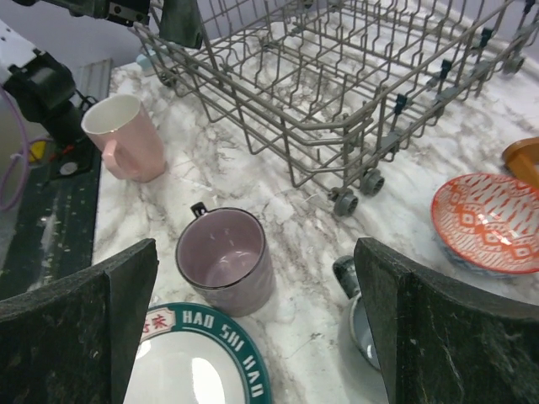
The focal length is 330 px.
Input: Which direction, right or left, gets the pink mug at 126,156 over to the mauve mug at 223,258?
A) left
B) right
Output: B
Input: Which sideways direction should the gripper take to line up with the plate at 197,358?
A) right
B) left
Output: B
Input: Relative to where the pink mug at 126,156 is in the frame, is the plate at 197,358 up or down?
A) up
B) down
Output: B
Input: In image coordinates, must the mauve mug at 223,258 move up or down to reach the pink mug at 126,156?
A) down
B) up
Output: B
